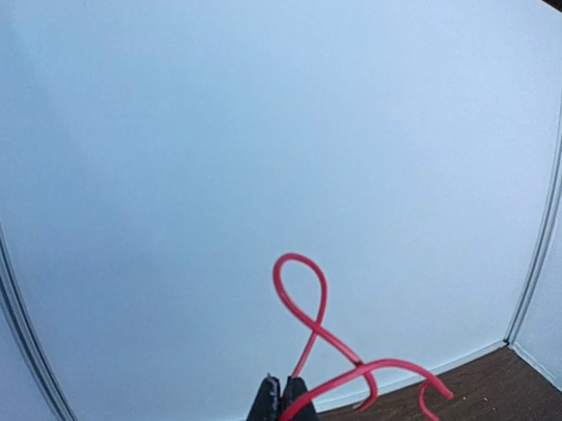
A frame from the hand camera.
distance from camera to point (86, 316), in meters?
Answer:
~0.505m
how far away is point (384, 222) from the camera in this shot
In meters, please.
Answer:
~0.606m
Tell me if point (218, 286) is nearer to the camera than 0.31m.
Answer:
nope
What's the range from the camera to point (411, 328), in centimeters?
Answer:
~72.0cm
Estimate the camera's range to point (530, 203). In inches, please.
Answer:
~28.5in
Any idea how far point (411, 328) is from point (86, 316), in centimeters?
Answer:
~66.1cm
